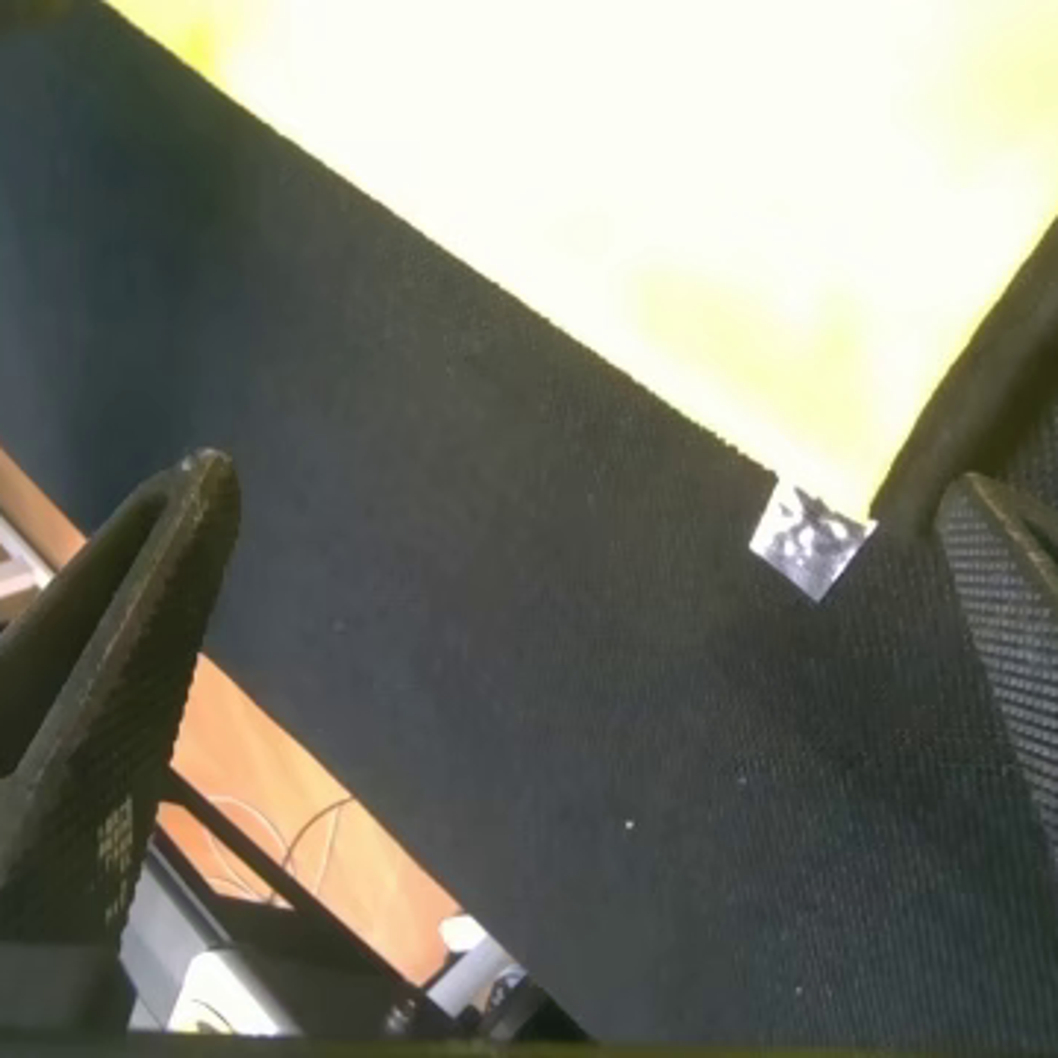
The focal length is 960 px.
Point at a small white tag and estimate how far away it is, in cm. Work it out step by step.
Location: (803, 542)
Edge pixels: (763, 519), (845, 565)
Apparent size = sqrt((845 - 763)^2 + (565 - 519)^2) = 94 px
True size: about 1.8 cm
Depth = focal length * true size / apparent size = 960 * 1.8 / 94 = 18.4 cm
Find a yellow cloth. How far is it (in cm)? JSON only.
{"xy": [759, 180], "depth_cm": 16.2}
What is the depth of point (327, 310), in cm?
25.1
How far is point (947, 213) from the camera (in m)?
0.14
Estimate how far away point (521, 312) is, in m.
0.21
